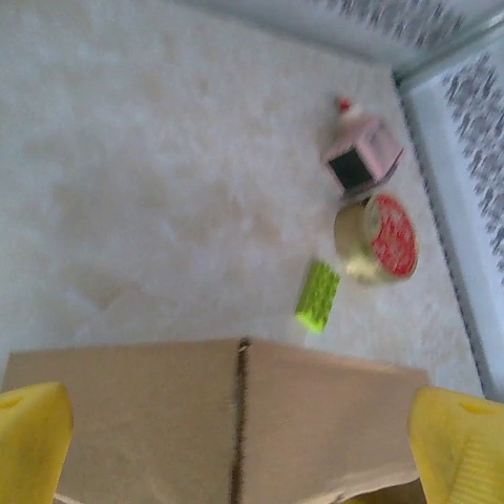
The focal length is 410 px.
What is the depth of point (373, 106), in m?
0.56
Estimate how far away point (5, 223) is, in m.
0.25
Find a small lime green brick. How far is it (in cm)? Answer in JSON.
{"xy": [317, 296], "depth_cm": 38.7}
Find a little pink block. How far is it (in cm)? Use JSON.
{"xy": [361, 158], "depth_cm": 41.9}
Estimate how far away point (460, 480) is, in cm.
7.4
